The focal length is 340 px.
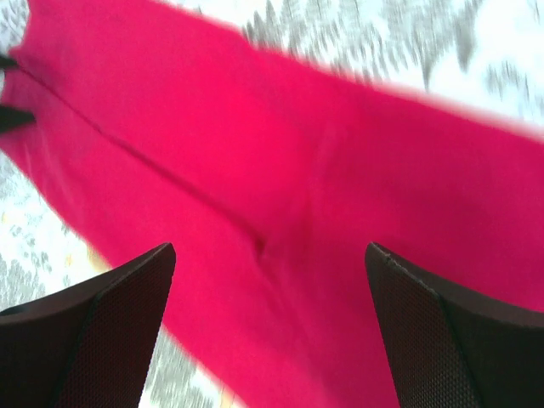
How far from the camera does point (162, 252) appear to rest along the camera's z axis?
134 millimetres

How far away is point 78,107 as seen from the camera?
1.092ft

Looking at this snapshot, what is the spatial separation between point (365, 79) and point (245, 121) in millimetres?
84

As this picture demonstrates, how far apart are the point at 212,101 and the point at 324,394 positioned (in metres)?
0.212

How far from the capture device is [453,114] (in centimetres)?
17.4

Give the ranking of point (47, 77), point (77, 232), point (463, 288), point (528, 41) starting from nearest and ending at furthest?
point (463, 288) → point (528, 41) → point (77, 232) → point (47, 77)

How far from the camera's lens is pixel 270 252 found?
22.2cm

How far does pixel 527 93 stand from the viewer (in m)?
0.160

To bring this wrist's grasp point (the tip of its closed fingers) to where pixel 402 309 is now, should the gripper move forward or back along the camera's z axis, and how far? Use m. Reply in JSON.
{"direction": "back", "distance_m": 0.043}

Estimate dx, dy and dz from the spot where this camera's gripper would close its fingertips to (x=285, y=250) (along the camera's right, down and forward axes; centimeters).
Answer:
(1.0, 0.8, 6.7)

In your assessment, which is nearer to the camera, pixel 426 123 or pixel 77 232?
pixel 426 123

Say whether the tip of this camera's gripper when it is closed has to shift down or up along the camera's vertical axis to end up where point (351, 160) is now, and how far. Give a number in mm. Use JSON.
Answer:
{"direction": "up", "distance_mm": 47}

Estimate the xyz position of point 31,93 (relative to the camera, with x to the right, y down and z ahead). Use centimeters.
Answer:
(-27.5, -13.0, 37.7)

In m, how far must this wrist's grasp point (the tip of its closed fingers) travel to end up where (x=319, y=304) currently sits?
0.075

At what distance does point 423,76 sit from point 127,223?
251 millimetres

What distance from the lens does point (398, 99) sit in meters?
0.187

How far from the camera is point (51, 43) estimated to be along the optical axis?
36.2cm

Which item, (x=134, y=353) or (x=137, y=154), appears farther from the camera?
(x=137, y=154)

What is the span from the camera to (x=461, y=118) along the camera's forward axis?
172mm

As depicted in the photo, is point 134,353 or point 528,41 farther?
point 528,41

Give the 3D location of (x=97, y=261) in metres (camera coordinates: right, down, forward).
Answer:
(-0.167, 0.051, 0.316)

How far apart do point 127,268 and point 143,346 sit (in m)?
0.028

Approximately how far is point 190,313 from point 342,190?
149mm

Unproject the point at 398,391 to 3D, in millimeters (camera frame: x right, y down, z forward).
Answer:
(42, 62, 111)

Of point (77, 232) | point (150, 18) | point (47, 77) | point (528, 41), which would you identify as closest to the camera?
point (528, 41)

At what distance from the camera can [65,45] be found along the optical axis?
349mm

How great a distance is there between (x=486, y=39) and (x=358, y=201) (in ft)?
0.345
